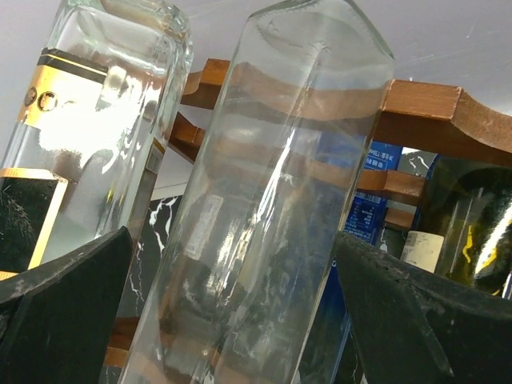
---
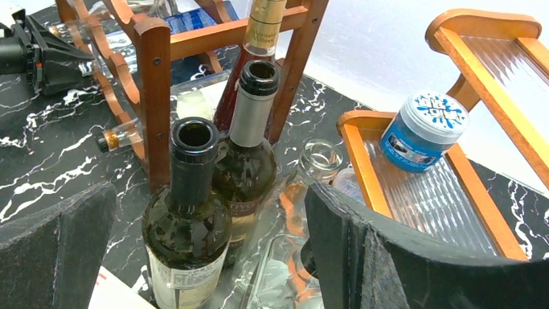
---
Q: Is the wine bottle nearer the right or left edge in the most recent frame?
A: left
